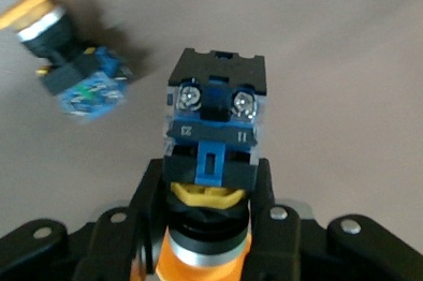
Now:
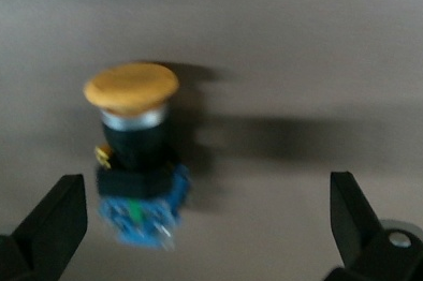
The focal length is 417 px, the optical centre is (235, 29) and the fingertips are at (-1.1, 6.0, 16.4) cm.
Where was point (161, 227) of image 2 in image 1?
[110, 93]
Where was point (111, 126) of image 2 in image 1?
[25, 39]
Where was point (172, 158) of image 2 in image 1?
[92, 45]
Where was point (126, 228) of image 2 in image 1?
[89, 109]
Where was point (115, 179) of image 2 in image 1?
[56, 78]
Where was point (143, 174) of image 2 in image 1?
[71, 61]
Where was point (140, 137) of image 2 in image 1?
[51, 36]
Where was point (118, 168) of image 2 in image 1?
[54, 69]
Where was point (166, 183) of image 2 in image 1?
[93, 60]
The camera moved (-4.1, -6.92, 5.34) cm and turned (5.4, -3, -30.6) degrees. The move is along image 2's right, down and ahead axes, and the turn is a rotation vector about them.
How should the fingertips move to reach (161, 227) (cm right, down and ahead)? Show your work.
Same point in image 1: (110, 93)
Lens distortion: small
With the camera's turn undone = (110, 93) rotated by (-5.4, 3, 30.6) degrees = (106, 64)
Disparity in y = 64 - 227 = -163 px
Pixels from centre = 64 - 29 = 35 px
Depth = (focal length * move down - pixels from centre * move ahead) / disparity = (417 * (-6.92) - 35 * 5.34) / (-163) = (-2885.64 - 186.9) / (-163) = -3072.54 / (-163) = 18.8 cm
Right of the camera = (x - centre x) * depth / focal length = (161 - 235) * 18.8 / 417 = -3.3 cm
Down from the camera = (y - centre y) * depth / focal length = (227 - 29) * 18.8 / 417 = 8.9 cm
Offset = (right, down, depth) - fingertips = (-3.3, 8.9, 18.8) - (-1.1, 6.0, 16.4) = (-2.2, 2.9, 2.4) cm
Between the fingers? no
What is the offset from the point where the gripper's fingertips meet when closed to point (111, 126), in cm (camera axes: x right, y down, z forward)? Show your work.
Same point in image 1: (25, 39)
Lens distortion: small
With the camera's turn undone = (25, 39) rotated by (-5.4, 3, 30.6) degrees = (65, -24)
Disparity in y = -24 - 126 = -150 px
Pixels from centre = -24 - 29 = -53 px
Depth = (focal length * move down - pixels from centre * move ahead) / disparity = (417 * (-6.92) - (-53) * 5.34) / (-150) = (-2885.64 - (-283.02)) / (-150) = -2602.62 / (-150) = 17.4 cm
Right of the camera = (x - centre x) * depth / focal length = (111 - 235) * 17.4 / 417 = -5.2 cm
Down from the camera = (y - centre y) * depth / focal length = (126 - 29) * 17.4 / 417 = 4.0 cm
Offset = (right, down, depth) - fingertips = (-5.2, 4.0, 17.4) - (-1.1, 6.0, 16.4) = (-4.1, -2.0, 1.0) cm
Between the fingers? no
